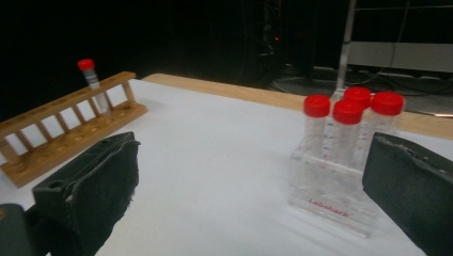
- Suppose a radar at the camera lens pinged once. Would the echo off the test tube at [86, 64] arrive before the echo off the red cap at [316, 102]?
= no
- If the photo is flipped horizontally, on which side of the red cap at [316, 102] would the test tube appear: left or right?
= right
- Which side of the test tube, right or left from the camera's view, is farther from the red cap at [316, 102] for a hand to reach in?
= left
- When painting this scene from back to front, would the red cap at [316, 102] be painted after the test tube?
= yes
- In a list sorted by decreasing x-coordinate, would an object exactly at the image centre come before or after the wooden rack at [29, 164]?
= before
